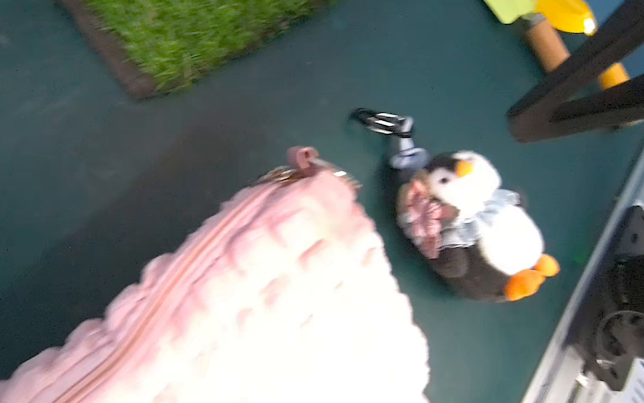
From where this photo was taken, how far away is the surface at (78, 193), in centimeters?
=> 22 centimeters.
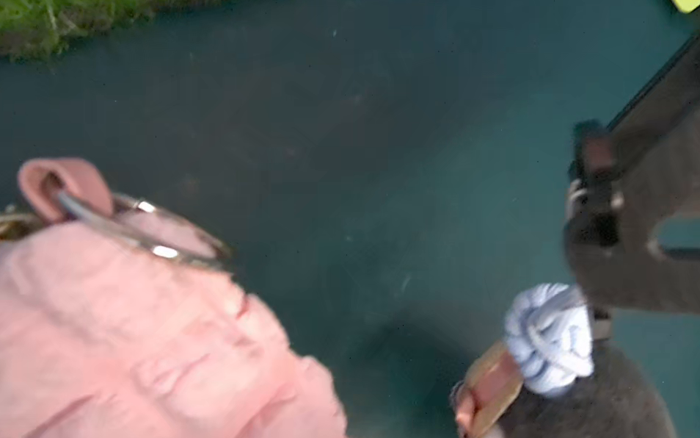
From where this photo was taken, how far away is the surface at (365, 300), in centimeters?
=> 21 centimeters.
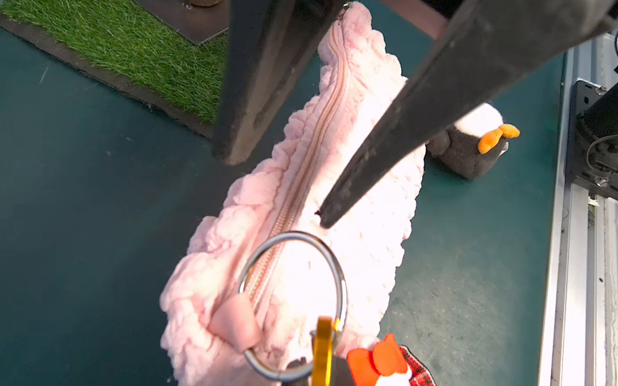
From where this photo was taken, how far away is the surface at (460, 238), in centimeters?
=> 30 centimeters.
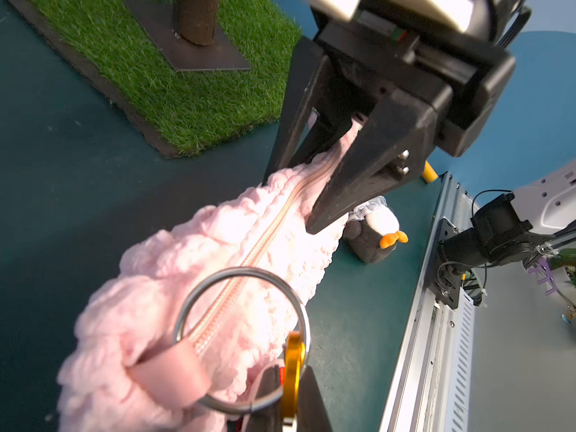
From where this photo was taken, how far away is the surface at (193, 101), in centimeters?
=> 32 centimeters.
